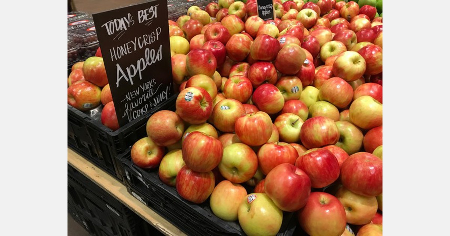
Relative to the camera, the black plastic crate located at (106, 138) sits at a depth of 28.0 inches.
